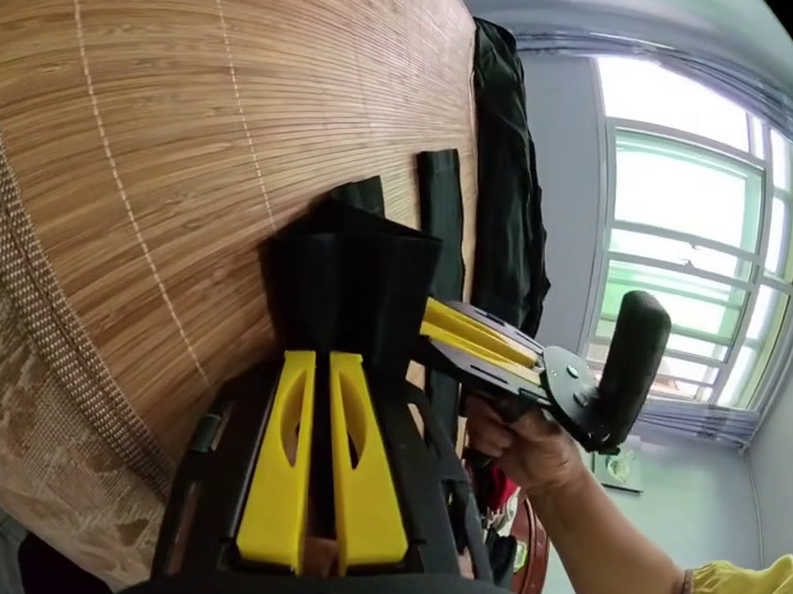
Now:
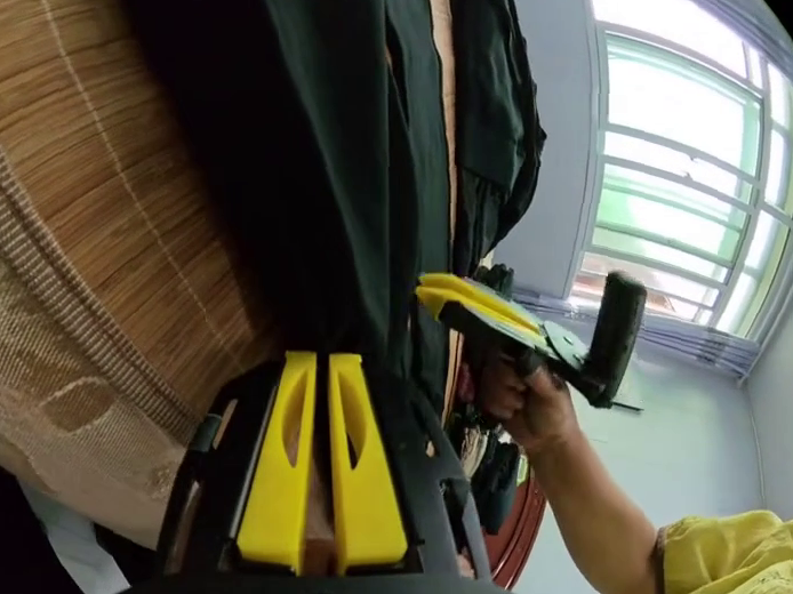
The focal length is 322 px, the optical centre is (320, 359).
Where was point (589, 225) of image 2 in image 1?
[593, 318]
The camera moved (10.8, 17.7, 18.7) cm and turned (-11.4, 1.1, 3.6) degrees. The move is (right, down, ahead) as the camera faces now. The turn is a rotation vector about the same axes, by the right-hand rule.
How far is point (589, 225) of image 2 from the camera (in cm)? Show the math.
Match in image 1: (593, 318)
Lens distortion: too large to triangulate
Depth by eye: about 204.8 cm
